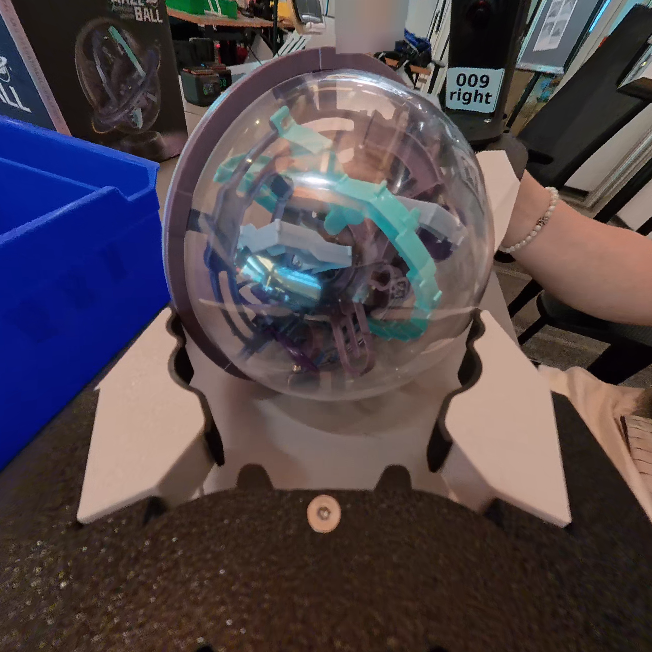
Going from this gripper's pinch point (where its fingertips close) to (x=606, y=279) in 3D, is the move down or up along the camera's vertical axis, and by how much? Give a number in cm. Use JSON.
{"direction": "up", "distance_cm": 3.4}

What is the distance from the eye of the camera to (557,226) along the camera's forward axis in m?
0.274

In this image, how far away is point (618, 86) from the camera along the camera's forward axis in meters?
0.486

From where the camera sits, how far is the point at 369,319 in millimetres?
108

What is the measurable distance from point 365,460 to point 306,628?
0.461 feet

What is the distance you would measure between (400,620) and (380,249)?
0.307 feet

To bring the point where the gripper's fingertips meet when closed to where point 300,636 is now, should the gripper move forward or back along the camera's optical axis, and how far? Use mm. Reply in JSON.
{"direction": "back", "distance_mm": 115}

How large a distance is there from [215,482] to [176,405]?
3.87 inches

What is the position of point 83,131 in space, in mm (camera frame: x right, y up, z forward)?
(-253, 203, 285)

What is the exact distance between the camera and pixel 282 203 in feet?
0.322

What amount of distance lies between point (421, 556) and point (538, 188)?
0.337 m

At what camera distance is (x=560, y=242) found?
0.278 m

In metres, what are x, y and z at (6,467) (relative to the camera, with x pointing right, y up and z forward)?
(-0.161, -0.071, 0.138)

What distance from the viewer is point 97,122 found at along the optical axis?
29.3 centimetres

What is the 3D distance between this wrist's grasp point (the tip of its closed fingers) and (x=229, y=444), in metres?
0.103

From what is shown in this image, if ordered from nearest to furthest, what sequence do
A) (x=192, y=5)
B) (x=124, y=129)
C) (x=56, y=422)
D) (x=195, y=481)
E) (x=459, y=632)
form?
(x=459, y=632) → (x=195, y=481) → (x=56, y=422) → (x=124, y=129) → (x=192, y=5)

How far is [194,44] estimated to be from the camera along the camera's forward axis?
581 mm

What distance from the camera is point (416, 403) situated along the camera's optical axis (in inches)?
7.97

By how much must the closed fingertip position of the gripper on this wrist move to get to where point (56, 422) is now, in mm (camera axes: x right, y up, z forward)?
(-152, -69, 1)

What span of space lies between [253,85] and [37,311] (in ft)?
0.435

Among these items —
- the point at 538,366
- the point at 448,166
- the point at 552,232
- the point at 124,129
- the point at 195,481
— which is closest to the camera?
the point at 195,481

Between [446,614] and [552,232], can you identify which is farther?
[552,232]

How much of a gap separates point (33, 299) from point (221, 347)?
8.4cm

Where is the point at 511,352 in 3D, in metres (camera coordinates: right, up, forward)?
(0.064, -0.009, 0.095)

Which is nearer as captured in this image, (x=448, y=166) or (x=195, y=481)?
(x=195, y=481)

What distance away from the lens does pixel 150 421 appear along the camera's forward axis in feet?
0.233

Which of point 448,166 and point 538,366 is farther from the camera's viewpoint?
point 538,366
